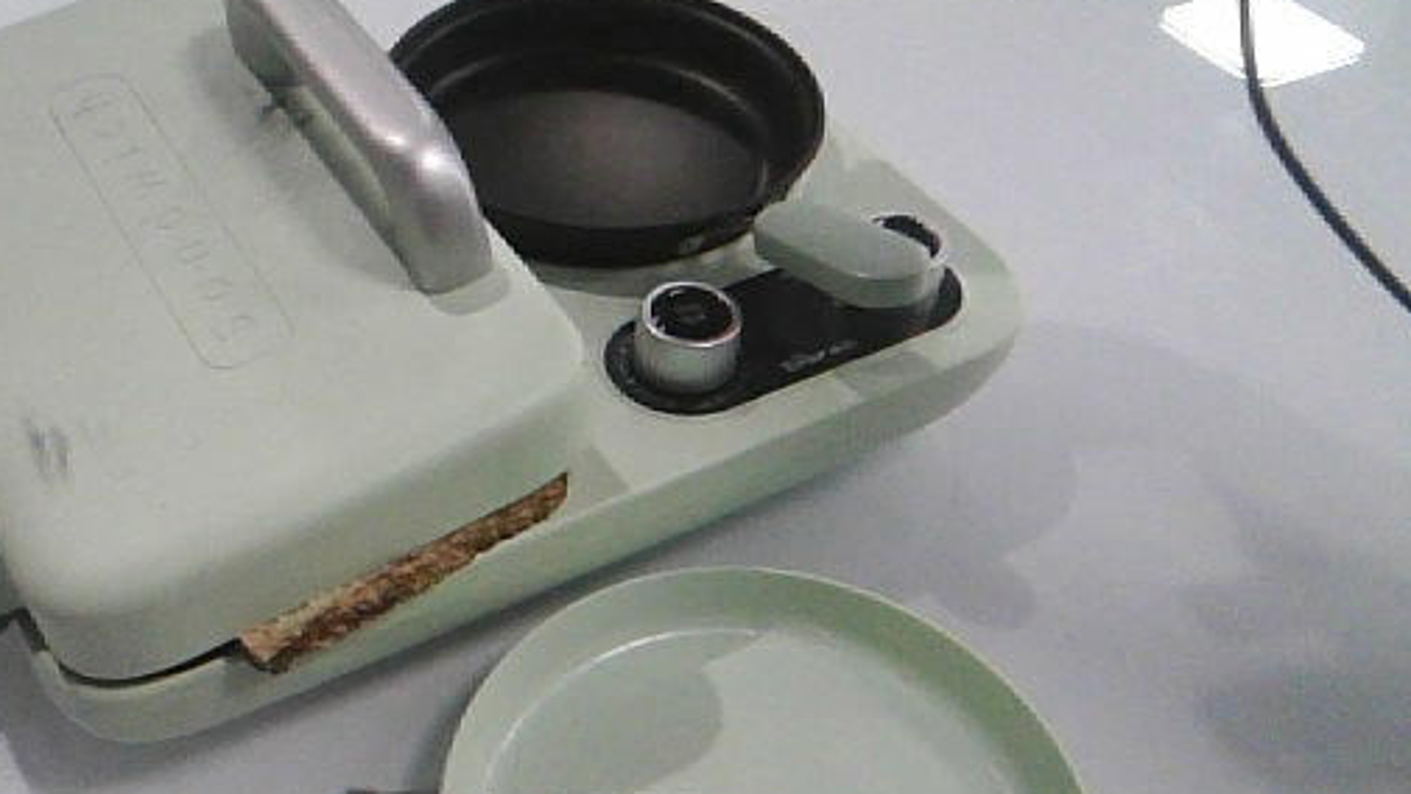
### how wide would u say the silver knob at (685, 331) is
I need it in centimetres.
3.2

### What distance separates the silver knob at (685, 331) from the camera (centimetres)?
42.9

